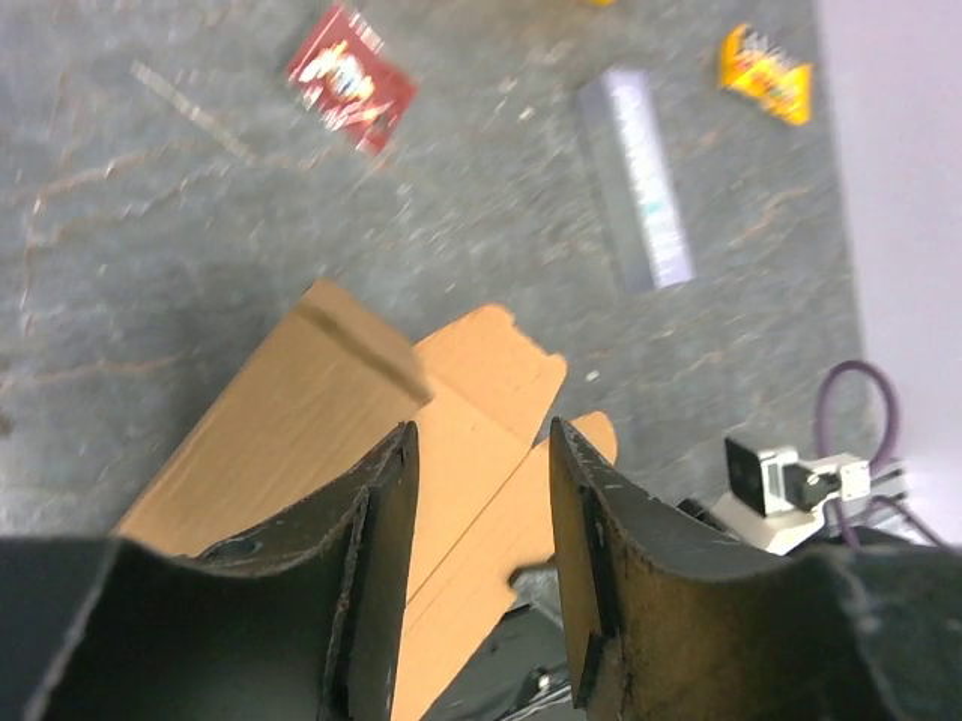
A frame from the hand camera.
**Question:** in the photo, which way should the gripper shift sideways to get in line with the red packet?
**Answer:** Left.

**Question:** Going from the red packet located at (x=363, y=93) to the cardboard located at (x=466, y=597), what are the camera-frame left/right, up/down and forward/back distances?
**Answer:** Right: 6.6 centimetres; down: 29.1 centimetres; back: 4.7 centimetres.

